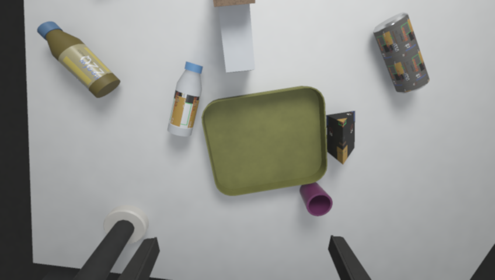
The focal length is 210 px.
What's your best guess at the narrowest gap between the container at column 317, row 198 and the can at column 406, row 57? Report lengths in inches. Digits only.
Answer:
9.5
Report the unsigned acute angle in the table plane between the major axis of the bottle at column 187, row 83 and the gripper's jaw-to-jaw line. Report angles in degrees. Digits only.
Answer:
73
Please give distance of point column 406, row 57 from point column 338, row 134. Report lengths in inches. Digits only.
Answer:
6.8
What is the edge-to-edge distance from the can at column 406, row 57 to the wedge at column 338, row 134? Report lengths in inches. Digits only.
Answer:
3.2
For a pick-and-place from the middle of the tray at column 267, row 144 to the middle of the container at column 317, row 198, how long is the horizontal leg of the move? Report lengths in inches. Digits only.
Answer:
6.3
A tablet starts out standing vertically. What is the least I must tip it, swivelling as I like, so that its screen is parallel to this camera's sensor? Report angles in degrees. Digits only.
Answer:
73
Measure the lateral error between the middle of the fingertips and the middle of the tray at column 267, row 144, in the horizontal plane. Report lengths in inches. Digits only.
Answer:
3.2
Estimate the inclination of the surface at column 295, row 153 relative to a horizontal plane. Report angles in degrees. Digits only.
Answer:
0
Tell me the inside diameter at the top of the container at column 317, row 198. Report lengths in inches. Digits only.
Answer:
1.8
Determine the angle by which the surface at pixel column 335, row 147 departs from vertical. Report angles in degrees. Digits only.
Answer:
0
